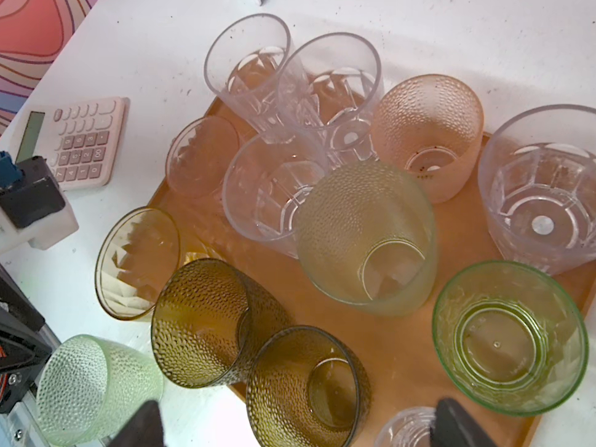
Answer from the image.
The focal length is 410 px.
- Depth estimate for the spot at pixel (x=178, y=361), please. Report lengths in meters. A rough figure will do. Digits only.
= 0.28
- what's the real distance the spot at pixel (x=166, y=37) to the spot at pixel (x=46, y=324)
Report lengths in meters. A rough figure will do. Digits only.
= 0.37
- What is the distance between the camera and the spot at pixel (x=150, y=142)? Report lengths in meters. A rough figure will do. Digits only.
= 0.49
- In this picture, how far from the camera is the spot at pixel (x=336, y=63)? Report lengths in meters. A rough figure will do. Digits only.
= 0.33
- Depth reading at the spot at pixel (x=255, y=371)? Report lengths in meters. A rough figure will do. Digits only.
= 0.27
- Taking 0.3m as the threshold, is the spot at pixel (x=166, y=37) beyond it from the camera?
= yes
- Tell me how much more distant the spot at pixel (x=93, y=5) is than the spot at pixel (x=46, y=324). Report lengths in meters. A rough figure will do. Digits only.
= 0.18
